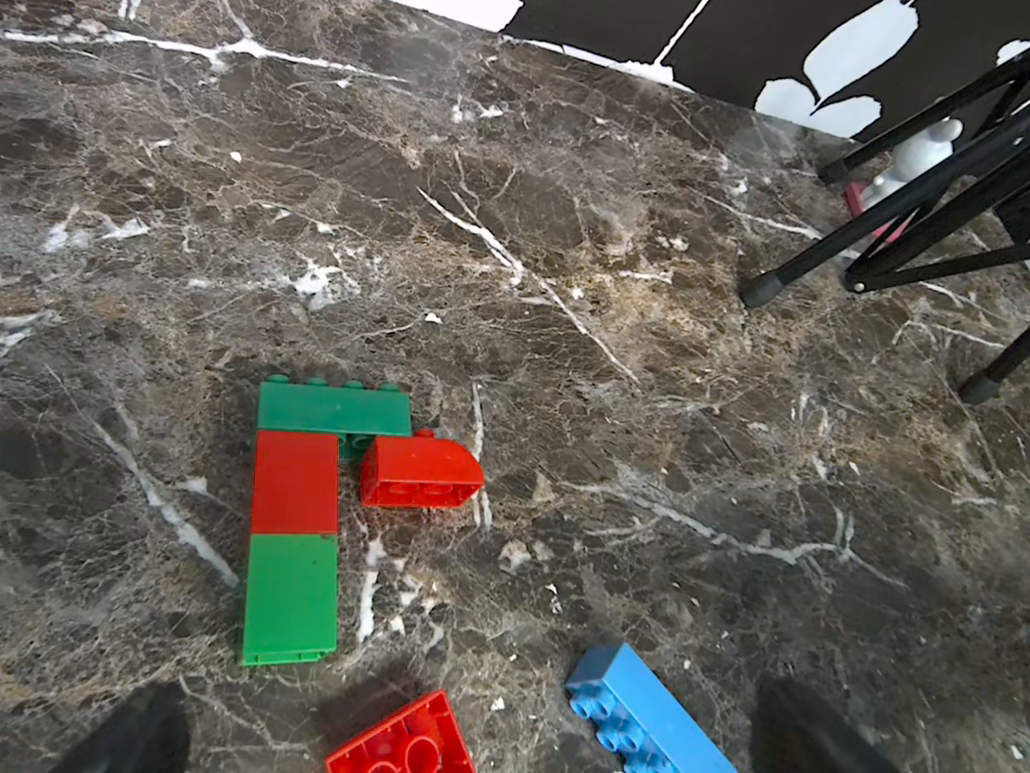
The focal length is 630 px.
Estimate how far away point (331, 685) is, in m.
0.24
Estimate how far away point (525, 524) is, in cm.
30.3
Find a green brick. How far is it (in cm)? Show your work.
Location: (291, 576)
Edge pixels: (245, 599), (337, 600)
Apparent span = √((337 − 245)² + (600 − 599)²) = 92 px
True span ≈ 3.1 cm
Depth = focal length × true span / apparent span = 630 × 3.1 / 92 = 21.2 cm
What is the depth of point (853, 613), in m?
0.35
